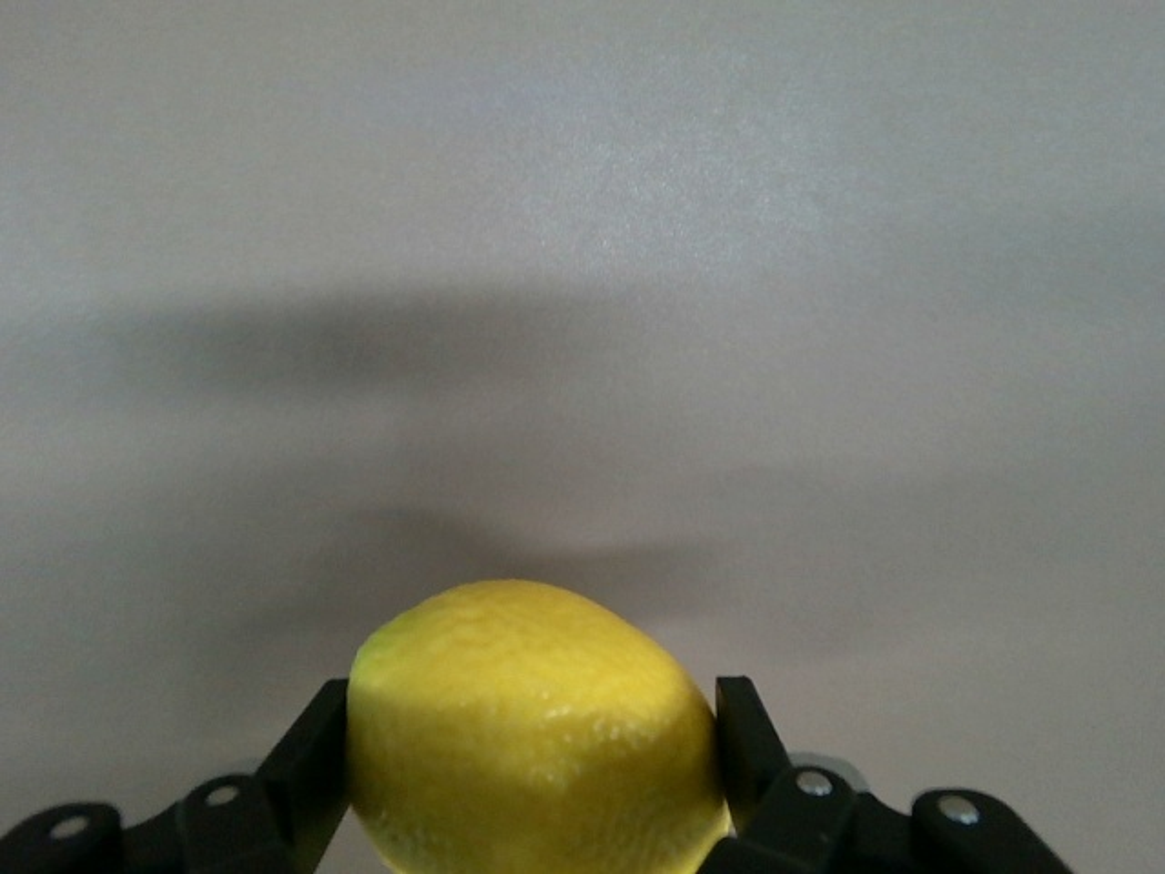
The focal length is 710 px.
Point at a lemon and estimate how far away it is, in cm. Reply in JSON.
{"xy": [532, 738], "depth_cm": 12.1}
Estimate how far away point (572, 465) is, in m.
0.22
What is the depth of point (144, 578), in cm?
22.2
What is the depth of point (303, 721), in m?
0.13
